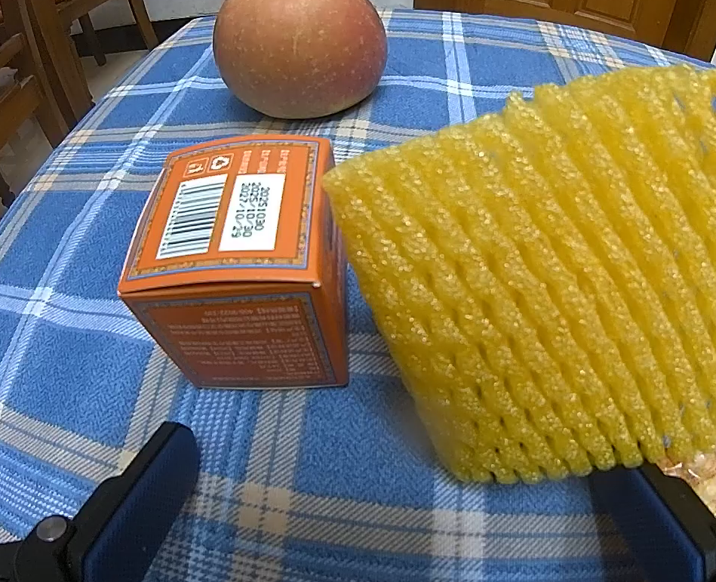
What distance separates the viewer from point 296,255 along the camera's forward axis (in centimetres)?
9.2

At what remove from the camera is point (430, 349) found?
0.09 metres

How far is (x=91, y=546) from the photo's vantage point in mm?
65

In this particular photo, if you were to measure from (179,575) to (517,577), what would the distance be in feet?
0.28

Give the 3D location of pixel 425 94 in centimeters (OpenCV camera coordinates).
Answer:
(3.1, -9.5, 20.8)

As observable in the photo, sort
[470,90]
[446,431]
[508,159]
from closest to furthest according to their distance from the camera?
1. [508,159]
2. [446,431]
3. [470,90]

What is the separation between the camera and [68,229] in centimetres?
17.9

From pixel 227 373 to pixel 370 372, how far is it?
4.0 centimetres

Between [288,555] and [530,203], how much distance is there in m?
0.10

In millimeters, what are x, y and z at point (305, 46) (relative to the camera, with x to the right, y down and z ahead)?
(-22, -96, 164)

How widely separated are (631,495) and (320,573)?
0.07 meters

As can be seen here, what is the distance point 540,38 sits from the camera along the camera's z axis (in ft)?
0.81

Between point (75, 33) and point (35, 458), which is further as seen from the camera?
point (75, 33)

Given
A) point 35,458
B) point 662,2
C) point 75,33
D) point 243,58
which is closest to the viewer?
point 35,458

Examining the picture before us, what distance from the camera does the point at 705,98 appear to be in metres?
0.06

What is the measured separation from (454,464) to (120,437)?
9.8 centimetres

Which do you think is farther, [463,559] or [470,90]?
[470,90]

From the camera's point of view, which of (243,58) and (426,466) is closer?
(426,466)

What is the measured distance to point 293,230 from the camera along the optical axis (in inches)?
3.78

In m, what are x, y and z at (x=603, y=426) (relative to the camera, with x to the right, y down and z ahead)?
(0.049, 0.027, 0.080)

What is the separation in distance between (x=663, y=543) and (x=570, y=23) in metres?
1.71

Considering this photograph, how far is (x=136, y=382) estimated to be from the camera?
0.441 ft

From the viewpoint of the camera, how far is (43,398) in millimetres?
131
